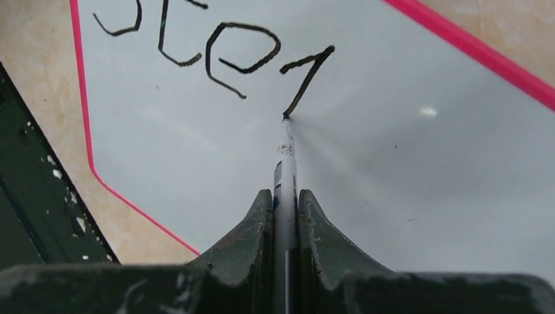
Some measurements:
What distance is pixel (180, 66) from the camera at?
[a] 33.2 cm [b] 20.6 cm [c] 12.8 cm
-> [b]
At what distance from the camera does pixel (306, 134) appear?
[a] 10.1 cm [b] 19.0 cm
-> [b]
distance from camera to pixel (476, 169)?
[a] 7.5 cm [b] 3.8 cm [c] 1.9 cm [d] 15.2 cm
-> [d]
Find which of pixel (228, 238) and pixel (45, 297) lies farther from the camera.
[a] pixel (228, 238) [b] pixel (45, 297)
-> [a]
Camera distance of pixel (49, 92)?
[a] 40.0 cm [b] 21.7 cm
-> [a]
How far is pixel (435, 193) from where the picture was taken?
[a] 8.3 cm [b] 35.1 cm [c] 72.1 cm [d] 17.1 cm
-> [d]
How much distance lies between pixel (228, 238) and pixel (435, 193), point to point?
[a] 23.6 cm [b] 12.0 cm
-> [b]
